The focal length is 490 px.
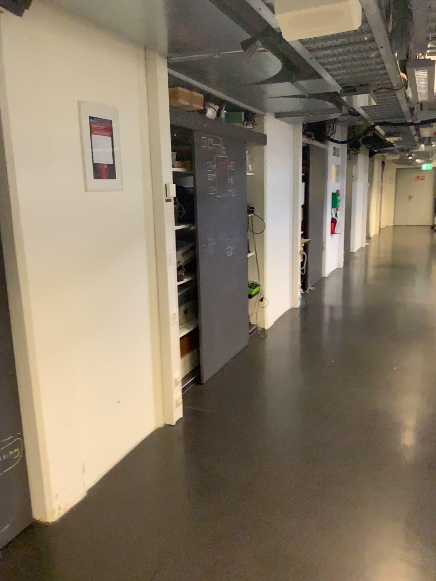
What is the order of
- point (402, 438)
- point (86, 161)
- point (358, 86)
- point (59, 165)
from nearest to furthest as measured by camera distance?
point (59, 165), point (86, 161), point (402, 438), point (358, 86)

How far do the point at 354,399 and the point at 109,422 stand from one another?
5.71 feet

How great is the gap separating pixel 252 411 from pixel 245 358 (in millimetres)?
1077

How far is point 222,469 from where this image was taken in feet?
8.55

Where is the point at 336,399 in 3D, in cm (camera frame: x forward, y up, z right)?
(343, -78, 83)

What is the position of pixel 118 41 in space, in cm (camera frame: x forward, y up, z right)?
(249, 127, -52)

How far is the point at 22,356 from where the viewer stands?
2076mm

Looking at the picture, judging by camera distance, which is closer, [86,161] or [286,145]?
[86,161]

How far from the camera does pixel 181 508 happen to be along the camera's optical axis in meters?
2.30

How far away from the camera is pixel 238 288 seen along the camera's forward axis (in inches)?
169

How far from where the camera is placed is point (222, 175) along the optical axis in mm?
3914

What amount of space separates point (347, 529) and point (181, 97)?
10.4 ft

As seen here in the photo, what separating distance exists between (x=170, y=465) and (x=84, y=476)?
0.47 m

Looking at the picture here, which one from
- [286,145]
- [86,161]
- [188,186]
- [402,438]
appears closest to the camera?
[86,161]

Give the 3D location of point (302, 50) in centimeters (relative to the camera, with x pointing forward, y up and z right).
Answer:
(223, 110, 38)

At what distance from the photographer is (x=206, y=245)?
12.6 ft

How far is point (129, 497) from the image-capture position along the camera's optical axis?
94.1 inches

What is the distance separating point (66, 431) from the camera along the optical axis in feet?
7.46

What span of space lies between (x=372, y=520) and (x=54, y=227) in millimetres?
1927

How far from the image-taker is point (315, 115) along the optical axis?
461 centimetres

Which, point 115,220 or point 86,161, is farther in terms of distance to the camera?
point 115,220

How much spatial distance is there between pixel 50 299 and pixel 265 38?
1.47 meters

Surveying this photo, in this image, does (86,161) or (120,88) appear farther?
(120,88)
